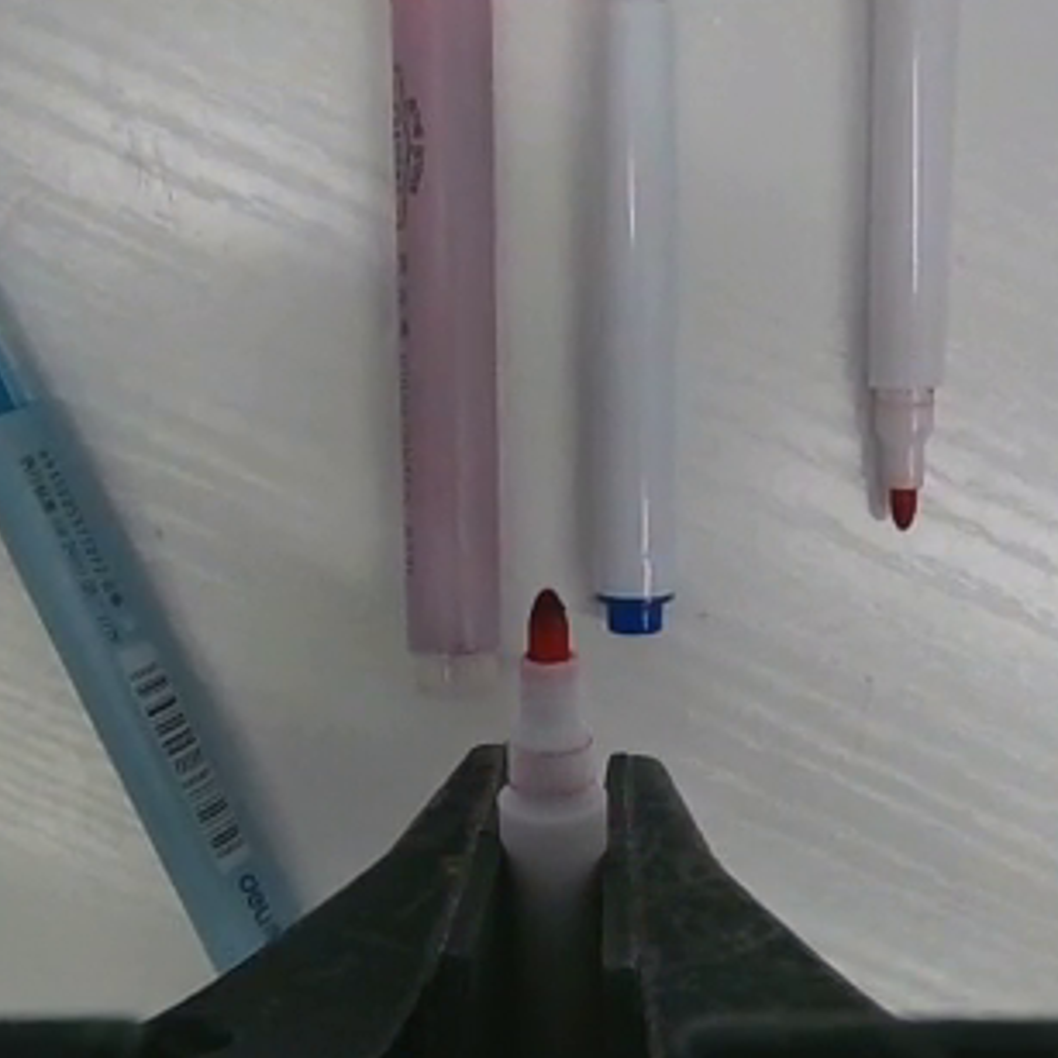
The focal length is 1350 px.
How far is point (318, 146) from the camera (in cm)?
15.1
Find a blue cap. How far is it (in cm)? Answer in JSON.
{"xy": [632, 618], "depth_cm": 16.2}
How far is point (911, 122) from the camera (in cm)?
15.7
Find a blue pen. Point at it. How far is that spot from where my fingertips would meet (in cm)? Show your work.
Where the fingertips would meet: at (569, 776), depth ≈ 14.9 cm
Blue pen: at (43, 497), depth ≈ 14.7 cm
Forward = object depth - fingertip depth = 14.7 - 14.9 = -0.2 cm
Right of the fingertips ≈ -5.8 cm
Down from the fingertips ≈ -3.1 cm
Total distance = sqrt(forward^2 + right^2 + down^2) = sqrt((-0.2)^2 + (-5.8)^2 + (-3.1)^2) = 6.6 cm
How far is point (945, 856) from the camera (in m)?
0.181
